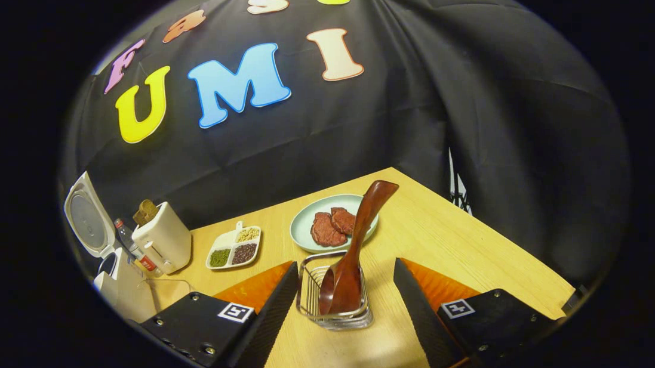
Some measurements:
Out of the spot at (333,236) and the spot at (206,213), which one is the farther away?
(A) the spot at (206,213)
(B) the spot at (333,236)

A

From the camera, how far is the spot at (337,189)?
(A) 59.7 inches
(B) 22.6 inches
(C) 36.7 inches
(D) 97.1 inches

B

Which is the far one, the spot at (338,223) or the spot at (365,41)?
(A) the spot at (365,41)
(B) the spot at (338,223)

A

